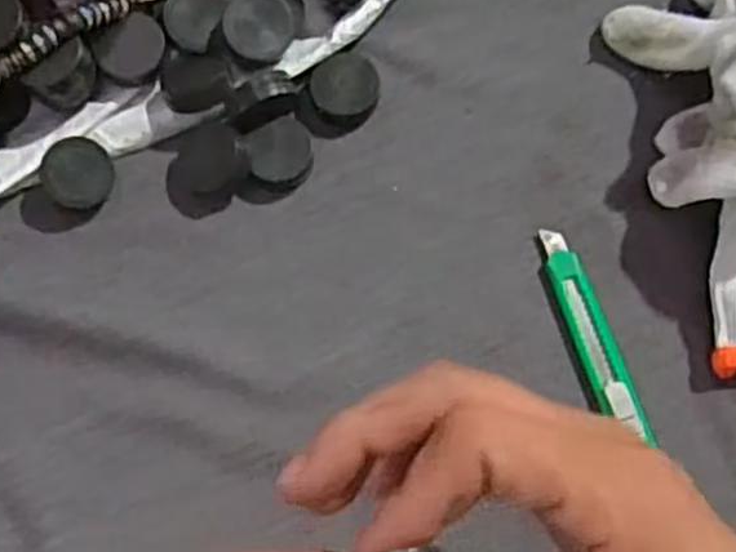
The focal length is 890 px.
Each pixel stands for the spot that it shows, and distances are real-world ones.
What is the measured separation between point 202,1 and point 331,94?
75 millimetres

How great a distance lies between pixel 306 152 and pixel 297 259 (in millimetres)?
51

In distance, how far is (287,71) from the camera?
41.0cm

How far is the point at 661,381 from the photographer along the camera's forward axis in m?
0.40

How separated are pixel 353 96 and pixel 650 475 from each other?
0.27m

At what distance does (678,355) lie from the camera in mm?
401

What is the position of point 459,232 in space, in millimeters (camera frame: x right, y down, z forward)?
(41, -20, 412)

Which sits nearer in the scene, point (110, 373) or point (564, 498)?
point (564, 498)

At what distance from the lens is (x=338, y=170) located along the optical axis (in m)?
0.42

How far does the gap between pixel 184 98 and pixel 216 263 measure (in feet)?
0.25

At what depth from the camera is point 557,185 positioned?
0.42 meters

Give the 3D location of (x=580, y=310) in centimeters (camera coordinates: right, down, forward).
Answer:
(9.3, 1.5, 40.3)

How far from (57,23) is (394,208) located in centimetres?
17.0

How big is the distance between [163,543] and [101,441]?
0.165 ft

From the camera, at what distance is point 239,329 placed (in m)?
0.39

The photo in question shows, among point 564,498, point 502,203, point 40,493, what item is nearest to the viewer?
point 564,498

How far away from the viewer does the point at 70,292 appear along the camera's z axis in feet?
1.27

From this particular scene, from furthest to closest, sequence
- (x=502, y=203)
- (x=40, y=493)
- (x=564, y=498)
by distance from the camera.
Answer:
(x=502, y=203), (x=40, y=493), (x=564, y=498)

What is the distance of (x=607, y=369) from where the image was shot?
1.295ft

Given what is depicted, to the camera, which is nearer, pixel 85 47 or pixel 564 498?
pixel 564 498

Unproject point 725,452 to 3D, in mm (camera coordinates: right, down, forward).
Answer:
(151, 75, 393)

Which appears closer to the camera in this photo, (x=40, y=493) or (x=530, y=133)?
(x=40, y=493)

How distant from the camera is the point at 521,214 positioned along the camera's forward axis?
0.42 m
